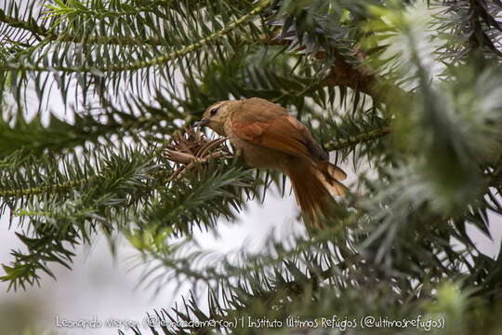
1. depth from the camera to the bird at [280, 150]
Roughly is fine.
672 mm
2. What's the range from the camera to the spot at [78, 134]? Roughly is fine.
534 mm
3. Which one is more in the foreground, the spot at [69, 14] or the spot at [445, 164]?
The spot at [445, 164]
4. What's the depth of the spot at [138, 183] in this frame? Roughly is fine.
512 mm
